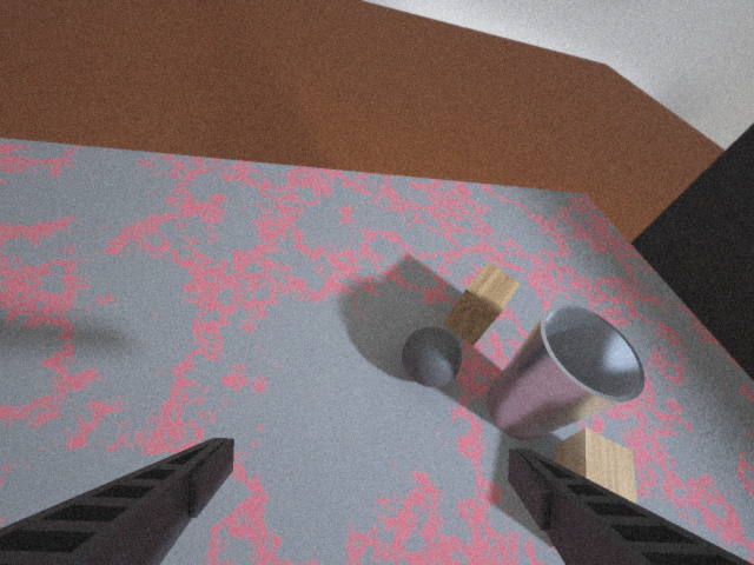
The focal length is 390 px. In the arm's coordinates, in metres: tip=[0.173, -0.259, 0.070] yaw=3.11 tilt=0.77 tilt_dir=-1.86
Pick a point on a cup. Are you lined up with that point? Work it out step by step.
Cup: at (549, 389)
Spot straight below the gripper: (314, 530)
Offset right in the picture ≈ 0.117 m
Offset up in the picture ≈ 0.068 m
Picture right, in the arm's axes = (cos(yaw), sin(yaw)) = (cos(3.11), sin(3.11)) = (-1.000, 0.032)
Picture up, in the arm's axes = (-sin(yaw), cos(yaw)) = (-0.032, -1.000)
Move = offset right · picture right + offset up · picture up = 0.117 · (-1.000, 0.032) + 0.068 · (-0.032, -1.000) = (-0.119, -0.064) m
Target = tip + move = (0.173, -0.259) + (-0.119, -0.064) = (0.054, -0.323) m
Distance to move = √((-0.119)² + (-0.064)²) = 0.135 m
Lined up (within 0.02 m)? 0.135 ≥ 0.02, so no
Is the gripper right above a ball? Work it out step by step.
Ball: at (431, 357)
Spot straight below the gripper: (314, 530)
Offset right in the picture ≈ 0.059 m
Offset up in the picture ≈ 0.097 m
Picture right, in the arm's axes = (cos(yaw), sin(yaw)) = (cos(3.11), sin(3.11)) = (-1.000, 0.032)
Picture up, in the arm's axes = (-sin(yaw), cos(yaw)) = (-0.032, -1.000)
Move = offset right · picture right + offset up · picture up = 0.059 · (-1.000, 0.032) + 0.097 · (-0.032, -1.000) = (-0.062, -0.095) m
Target = tip + move = (0.173, -0.259) + (-0.062, -0.095) = (0.111, -0.354) m
Distance to move = √((-0.062)² + (-0.095)²) = 0.113 m
Lined up (within 0.02 m)? 0.113 ≥ 0.02, so no
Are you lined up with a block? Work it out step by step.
Block: at (481, 304)
Spot straight below the gripper: (314, 530)
Offset right in the picture ≈ 0.101 m
Offset up in the picture ≈ 0.149 m
Picture right, in the arm's axes = (cos(yaw), sin(yaw)) = (cos(3.11), sin(3.11)) = (-1.000, 0.032)
Picture up, in the arm's axes = (-sin(yaw), cos(yaw)) = (-0.032, -1.000)
Move = offset right · picture right + offset up · picture up = 0.101 · (-1.000, 0.032) + 0.149 · (-0.032, -1.000) = (-0.106, -0.146) m
Target = tip + move = (0.173, -0.259) + (-0.106, -0.146) = (0.067, -0.405) m
Distance to move = √((-0.106)² + (-0.146)²) = 0.180 m
Lined up (within 0.02 m)? 0.180 ≥ 0.02, so no
